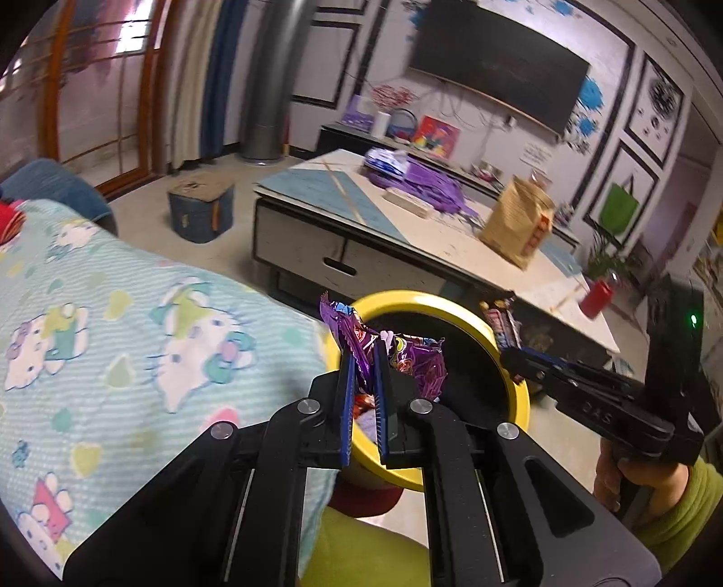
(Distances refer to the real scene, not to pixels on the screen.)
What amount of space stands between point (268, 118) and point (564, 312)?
2243mm

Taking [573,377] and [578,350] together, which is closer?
[573,377]

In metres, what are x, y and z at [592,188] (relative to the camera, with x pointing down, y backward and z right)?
(-0.781, -1.525, 1.818)

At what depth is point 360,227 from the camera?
0.70 meters

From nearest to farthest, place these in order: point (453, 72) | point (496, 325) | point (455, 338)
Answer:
point (496, 325), point (455, 338), point (453, 72)

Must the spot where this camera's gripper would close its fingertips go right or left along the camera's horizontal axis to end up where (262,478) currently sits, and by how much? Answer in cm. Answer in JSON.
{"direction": "left", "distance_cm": 2.1}

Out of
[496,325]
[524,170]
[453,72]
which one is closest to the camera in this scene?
[496,325]

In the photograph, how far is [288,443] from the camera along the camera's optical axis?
0.06 m

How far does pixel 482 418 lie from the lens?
341 millimetres

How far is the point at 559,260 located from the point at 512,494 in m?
1.30

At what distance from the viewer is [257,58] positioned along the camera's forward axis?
58.98 inches

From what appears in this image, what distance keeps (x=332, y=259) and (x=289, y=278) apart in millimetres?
222

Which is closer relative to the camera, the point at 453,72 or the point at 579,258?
the point at 453,72

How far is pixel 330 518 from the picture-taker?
9.31 inches

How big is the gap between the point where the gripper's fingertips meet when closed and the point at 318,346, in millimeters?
115

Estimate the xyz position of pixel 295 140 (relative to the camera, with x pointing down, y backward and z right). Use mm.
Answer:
(-1317, -2197, -588)

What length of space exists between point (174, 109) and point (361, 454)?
83.91 inches

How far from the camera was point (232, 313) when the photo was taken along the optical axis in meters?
0.21

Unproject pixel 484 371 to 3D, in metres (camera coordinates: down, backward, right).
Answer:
(0.126, -0.375, 0.184)

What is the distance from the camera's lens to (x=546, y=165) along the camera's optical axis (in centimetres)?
161.1

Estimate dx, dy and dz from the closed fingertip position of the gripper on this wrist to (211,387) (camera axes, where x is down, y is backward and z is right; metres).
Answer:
(0.031, -0.027, -0.099)

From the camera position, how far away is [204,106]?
1.39 meters

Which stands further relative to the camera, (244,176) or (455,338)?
(244,176)

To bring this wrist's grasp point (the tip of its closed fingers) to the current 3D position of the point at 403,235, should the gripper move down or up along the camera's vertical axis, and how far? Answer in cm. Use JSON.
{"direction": "up", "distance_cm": 17.1}

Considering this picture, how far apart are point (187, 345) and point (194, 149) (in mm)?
1986

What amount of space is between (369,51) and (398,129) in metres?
0.73

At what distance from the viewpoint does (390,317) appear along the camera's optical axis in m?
0.39
